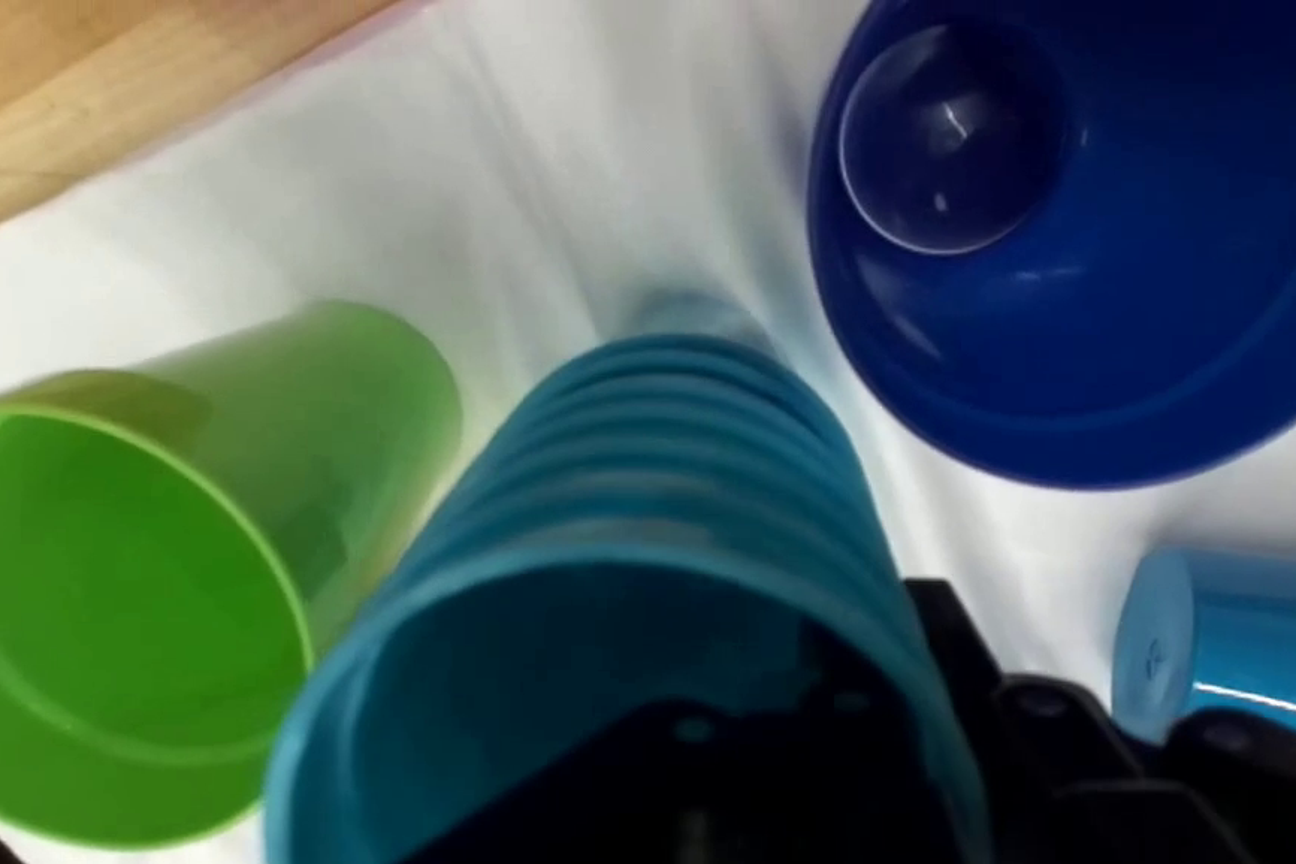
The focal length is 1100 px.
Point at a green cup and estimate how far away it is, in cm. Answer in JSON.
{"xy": [115, 540], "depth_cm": 25.6}
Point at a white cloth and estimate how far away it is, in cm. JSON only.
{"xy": [520, 162], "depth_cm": 29.9}
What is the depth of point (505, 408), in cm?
33.0
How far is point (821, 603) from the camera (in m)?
0.119
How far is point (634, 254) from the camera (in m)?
0.308
